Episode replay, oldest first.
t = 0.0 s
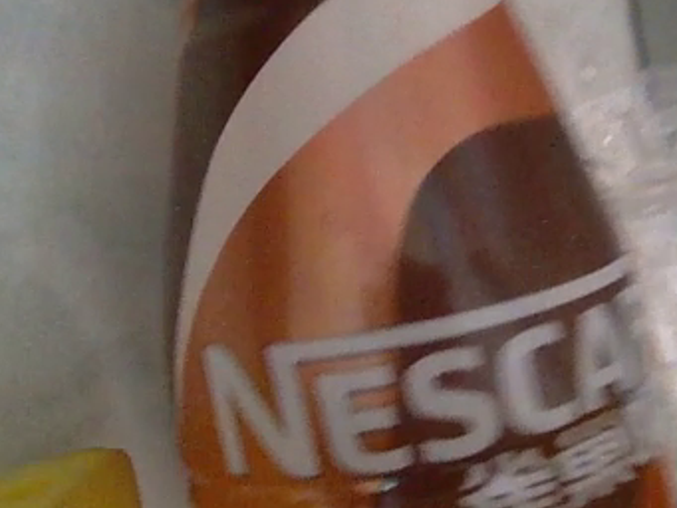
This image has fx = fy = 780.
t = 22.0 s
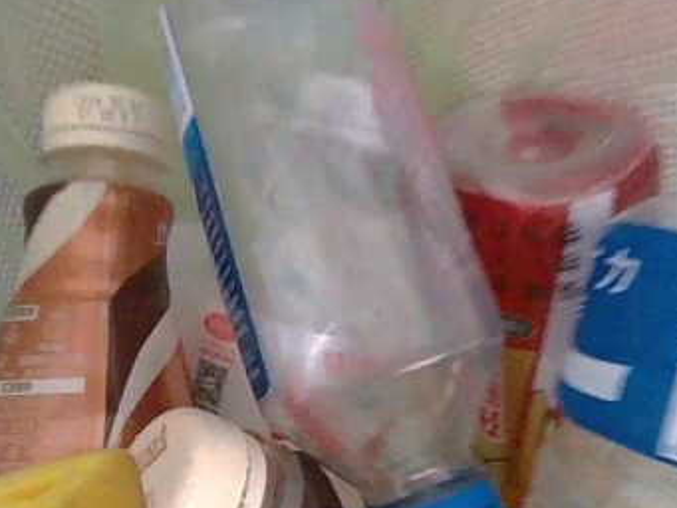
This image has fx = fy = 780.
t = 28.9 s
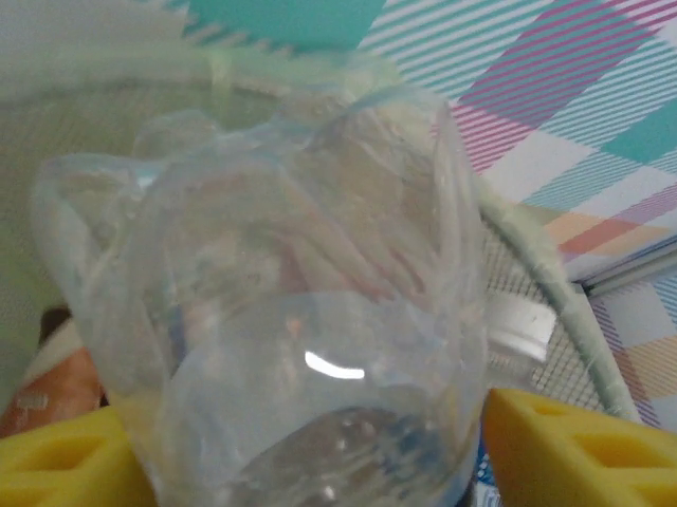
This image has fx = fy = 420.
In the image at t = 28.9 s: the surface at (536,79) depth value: 10.7 in
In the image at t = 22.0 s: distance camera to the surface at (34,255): 8.1 in
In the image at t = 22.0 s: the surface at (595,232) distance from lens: 7.2 in
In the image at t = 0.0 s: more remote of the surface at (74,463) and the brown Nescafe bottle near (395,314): the surface at (74,463)
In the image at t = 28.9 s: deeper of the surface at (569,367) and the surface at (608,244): the surface at (608,244)
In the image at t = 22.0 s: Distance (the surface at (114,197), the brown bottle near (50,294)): 1.1 in
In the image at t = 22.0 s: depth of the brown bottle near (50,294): 7.9 in
